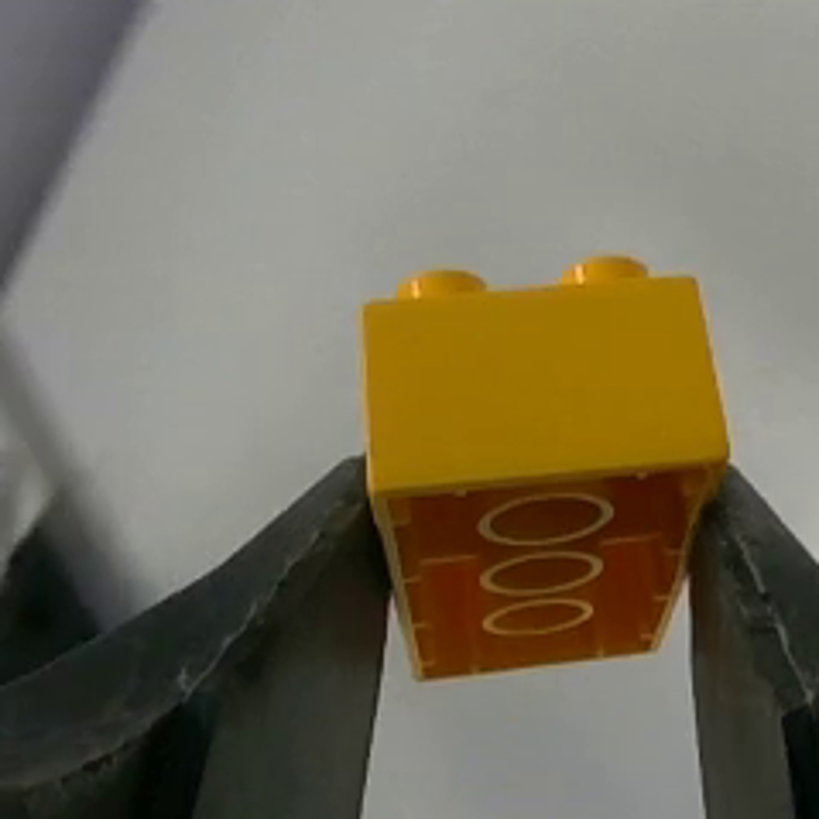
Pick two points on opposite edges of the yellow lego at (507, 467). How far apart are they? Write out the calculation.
Actual size: about 3.1 cm
Opposite edges: (372, 481), (723, 446)
Size in pixels = sqrt((723 - 372)^2 + (481 - 446)^2) = 353 px
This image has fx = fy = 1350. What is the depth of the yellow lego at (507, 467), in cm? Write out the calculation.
Distance = focal length * actual size / size in pixels = 1350 * 3.1 / 353 = 11.9 cm
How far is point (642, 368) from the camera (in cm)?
12.3
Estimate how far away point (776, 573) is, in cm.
10.7
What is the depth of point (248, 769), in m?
0.087
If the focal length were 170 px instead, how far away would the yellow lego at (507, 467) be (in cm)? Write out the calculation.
Distance = focal length * actual size / size in pixels = 170 * 3.1 / 353 = 1.5 cm
